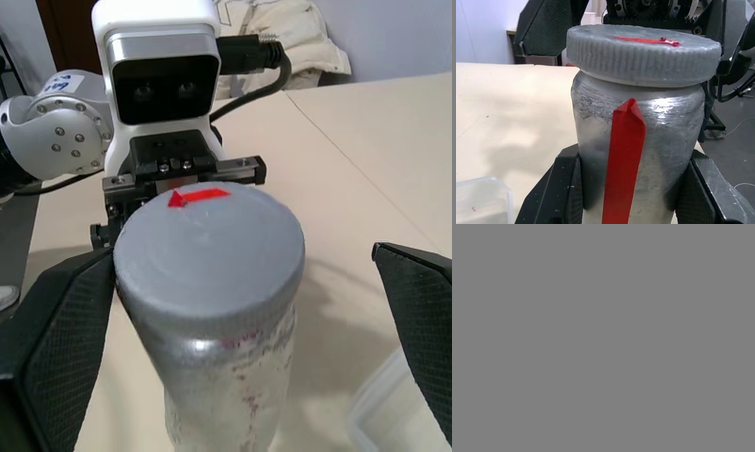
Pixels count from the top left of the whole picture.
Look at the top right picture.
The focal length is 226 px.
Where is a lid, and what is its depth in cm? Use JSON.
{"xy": [643, 53], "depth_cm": 5.6}
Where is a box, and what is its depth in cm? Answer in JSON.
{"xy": [461, 219], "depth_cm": 24.8}
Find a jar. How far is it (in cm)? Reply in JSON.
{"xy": [633, 188], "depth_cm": 7.1}
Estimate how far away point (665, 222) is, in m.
0.087
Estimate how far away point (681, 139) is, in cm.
6.7
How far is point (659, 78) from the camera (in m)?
0.058
